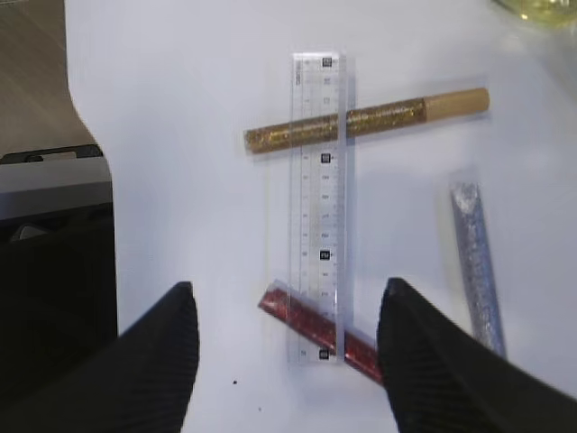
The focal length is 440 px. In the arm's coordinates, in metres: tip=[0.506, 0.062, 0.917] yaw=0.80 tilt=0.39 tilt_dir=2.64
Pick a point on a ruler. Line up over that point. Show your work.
Ruler: pixel (318, 202)
Where the gripper would land: (306, 234)
Offset right in the picture ≈ 0.007 m
Offset up in the picture ≈ 0.018 m
Picture right, in the arm's axes = (cos(yaw), sin(yaw)) = (cos(0.80), sin(0.80)) = (0.697, 0.717)
Picture up, in the arm's axes = (-sin(yaw), cos(yaw)) = (-0.717, 0.697)
Move = offset right × picture right + offset up × picture up = 0.007 × (0.697, 0.717) + 0.018 × (-0.717, 0.697) = (-0.008, 0.018) m
Target = tip + move = (0.506, 0.062) + (-0.008, 0.018) = (0.498, 0.080) m
Length of the move = √((-0.008)² + 0.018²) = 0.01970 m
Lined up before the move (within 0.02 m)? 0.01970 < 0.02, so yes
